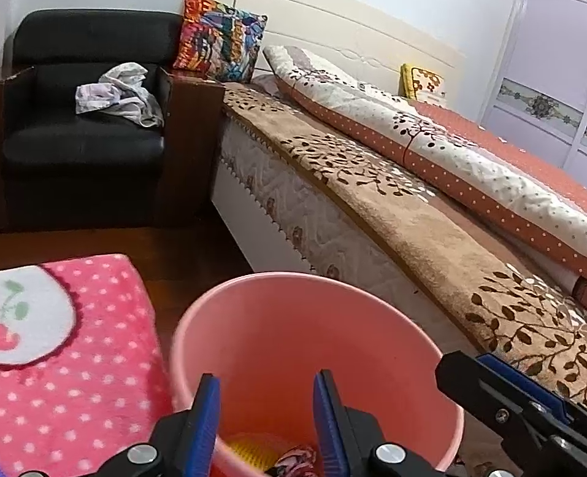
Question: Depth reading at the spot at pixel x=299, y=113?
Answer: ~1225 mm

Question: How much larger is the depth of the spot at pixel x=112, y=143 than that of the spot at pixel x=512, y=321?
Answer: ~647 mm

Question: Judging by depth only, is the spot at pixel x=102, y=264 nearer to the viewer than the spot at pixel x=26, y=282?
Answer: No

Question: From this vantage point, how far off is the spot at pixel x=405, y=404?
Answer: ~313 mm

Question: Find the distance between the spot at pixel x=84, y=84 and the camera.
Answer: ~1246 mm

